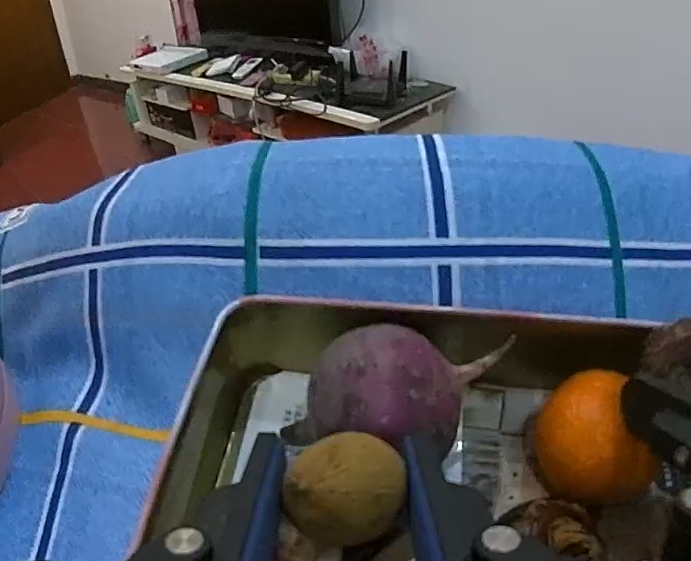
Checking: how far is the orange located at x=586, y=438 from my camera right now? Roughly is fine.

13 cm

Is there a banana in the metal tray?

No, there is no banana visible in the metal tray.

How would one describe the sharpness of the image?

Somewhat soft and grainy.

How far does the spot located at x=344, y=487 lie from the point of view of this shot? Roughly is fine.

10 cm

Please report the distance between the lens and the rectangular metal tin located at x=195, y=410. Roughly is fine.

14 cm

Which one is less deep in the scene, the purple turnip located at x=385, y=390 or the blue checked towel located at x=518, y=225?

The purple turnip

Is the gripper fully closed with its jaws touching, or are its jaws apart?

Its jaws are apart.

